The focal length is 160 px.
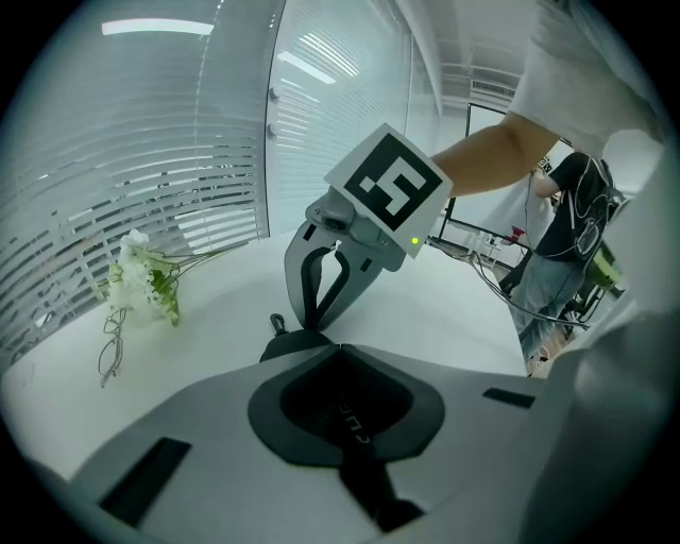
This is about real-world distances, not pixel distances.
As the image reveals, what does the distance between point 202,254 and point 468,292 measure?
57.4cm

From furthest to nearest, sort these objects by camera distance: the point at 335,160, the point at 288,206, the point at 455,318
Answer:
the point at 335,160 > the point at 288,206 > the point at 455,318

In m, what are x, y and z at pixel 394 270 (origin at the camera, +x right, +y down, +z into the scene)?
(0.050, 0.000, 0.147)

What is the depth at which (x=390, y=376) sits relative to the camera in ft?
0.21

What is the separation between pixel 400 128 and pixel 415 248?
1.27 m

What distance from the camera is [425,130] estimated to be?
1304mm

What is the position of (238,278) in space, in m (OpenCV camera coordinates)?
(-0.177, 0.015, 0.249)

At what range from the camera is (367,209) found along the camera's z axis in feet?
0.34

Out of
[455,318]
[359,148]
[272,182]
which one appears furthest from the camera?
[272,182]

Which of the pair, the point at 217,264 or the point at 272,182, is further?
the point at 272,182

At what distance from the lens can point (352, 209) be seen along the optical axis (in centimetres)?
11.4

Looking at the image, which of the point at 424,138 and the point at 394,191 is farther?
the point at 424,138

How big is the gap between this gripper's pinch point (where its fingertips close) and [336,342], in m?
0.07

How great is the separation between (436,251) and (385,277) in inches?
11.07

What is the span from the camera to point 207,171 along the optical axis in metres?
0.24

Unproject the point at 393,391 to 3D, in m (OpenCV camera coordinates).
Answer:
(0.024, 0.055, 0.061)

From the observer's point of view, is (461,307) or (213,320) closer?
(213,320)

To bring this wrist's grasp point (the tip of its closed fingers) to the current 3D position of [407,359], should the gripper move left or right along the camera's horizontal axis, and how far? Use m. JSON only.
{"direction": "right", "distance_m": 0.029}

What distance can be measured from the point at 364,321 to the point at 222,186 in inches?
15.51

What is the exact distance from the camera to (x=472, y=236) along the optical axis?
2.34 metres

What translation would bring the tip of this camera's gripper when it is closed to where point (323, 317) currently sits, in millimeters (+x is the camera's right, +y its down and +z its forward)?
(-26, -5, 49)

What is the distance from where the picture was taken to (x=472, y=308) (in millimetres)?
238

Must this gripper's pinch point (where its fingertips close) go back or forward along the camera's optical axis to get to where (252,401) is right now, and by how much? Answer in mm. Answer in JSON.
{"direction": "back", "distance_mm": 64}

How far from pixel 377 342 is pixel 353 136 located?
28.82 inches

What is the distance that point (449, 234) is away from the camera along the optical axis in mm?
2696

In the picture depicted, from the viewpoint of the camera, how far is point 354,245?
0.14 m

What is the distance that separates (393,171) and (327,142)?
1.735 ft
